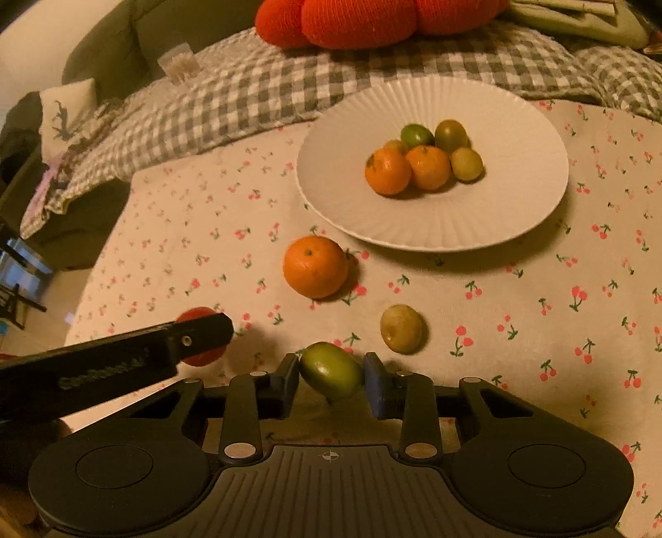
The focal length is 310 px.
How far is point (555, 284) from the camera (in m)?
0.16
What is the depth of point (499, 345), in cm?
16.1
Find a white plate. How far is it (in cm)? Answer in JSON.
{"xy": [520, 148], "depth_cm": 19.6}
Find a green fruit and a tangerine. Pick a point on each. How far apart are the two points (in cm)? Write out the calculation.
Green fruit: pixel (327, 366), depth ~ 13.0 cm
Tangerine: pixel (315, 270), depth ~ 19.2 cm
Difference in the image plane ~ 4.6 cm
Depth difference = 19.2 - 13.0 = 6.2 cm
Total distance = sqrt(difference in the image plane**2 + depth difference**2) = sqrt(4.6**2 + 6.2**2) = 7.7 cm
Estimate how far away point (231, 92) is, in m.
0.34
